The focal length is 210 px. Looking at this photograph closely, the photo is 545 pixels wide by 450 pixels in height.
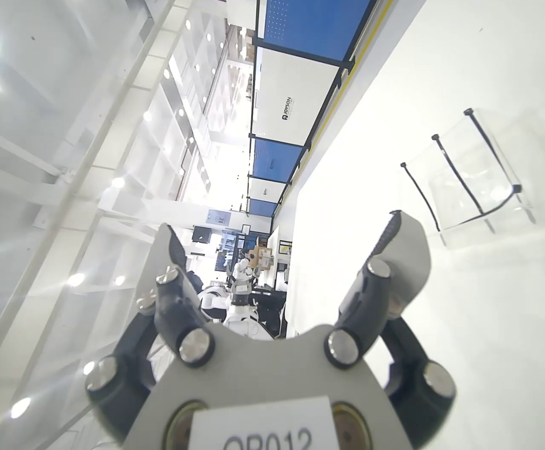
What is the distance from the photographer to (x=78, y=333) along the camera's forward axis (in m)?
4.191

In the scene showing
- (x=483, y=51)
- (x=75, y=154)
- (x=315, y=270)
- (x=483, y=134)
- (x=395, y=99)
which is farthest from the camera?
(x=75, y=154)

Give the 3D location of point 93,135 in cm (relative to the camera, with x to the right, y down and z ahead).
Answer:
(-363.4, -184.8, 387.0)

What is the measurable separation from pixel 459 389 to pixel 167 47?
6.843 metres

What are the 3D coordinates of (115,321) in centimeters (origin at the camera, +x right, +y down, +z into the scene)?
(-401.0, 246.2, 512.0)

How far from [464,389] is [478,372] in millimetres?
21

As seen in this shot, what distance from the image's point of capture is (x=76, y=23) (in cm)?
305.6

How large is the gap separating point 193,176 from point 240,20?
4.676 m

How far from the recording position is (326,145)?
2.535 metres

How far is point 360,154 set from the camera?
1.343 ft

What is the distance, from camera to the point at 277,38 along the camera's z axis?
6.115ft

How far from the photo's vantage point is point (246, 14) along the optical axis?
4943 mm

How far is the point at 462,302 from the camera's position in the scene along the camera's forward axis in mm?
181

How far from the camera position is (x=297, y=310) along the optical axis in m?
0.674

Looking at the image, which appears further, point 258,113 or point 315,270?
point 258,113

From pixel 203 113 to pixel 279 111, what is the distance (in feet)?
15.346

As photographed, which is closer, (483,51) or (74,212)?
(483,51)
